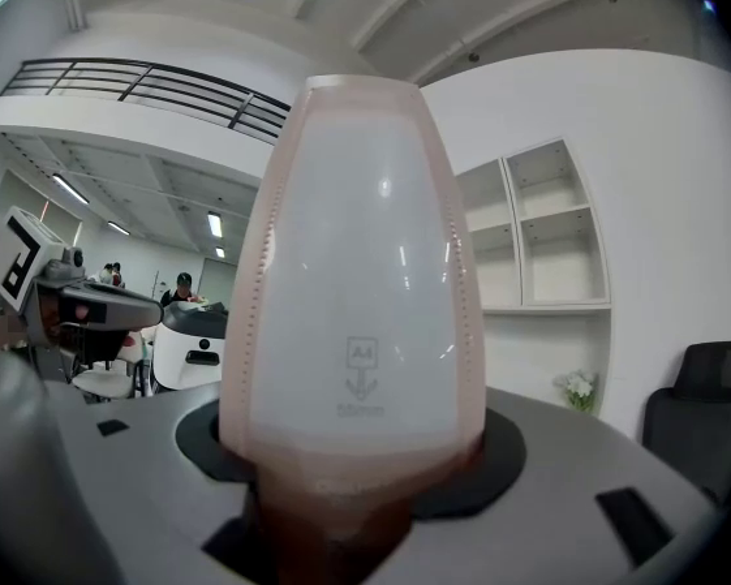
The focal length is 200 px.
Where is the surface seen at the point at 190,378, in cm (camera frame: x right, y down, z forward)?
(-81.1, 42.2, 69.1)

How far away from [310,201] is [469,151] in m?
1.351

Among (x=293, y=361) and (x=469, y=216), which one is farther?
(x=469, y=216)

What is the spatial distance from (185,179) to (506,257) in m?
3.164

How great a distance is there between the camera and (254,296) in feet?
0.211

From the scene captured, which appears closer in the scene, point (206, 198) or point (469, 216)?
point (469, 216)

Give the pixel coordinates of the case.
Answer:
(366, 263)

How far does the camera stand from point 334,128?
86 millimetres

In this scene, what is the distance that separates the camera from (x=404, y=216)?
8.0 cm

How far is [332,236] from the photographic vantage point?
0.074 m

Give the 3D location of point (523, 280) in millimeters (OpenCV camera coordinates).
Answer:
(529, -33, 573)

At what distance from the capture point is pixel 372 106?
9.1cm

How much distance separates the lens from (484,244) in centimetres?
79.7

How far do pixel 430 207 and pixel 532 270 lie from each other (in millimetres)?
858

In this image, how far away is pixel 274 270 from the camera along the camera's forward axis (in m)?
0.068

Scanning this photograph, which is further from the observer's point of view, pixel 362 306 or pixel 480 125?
pixel 480 125

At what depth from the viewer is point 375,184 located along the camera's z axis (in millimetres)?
82

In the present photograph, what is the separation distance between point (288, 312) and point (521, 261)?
765 mm
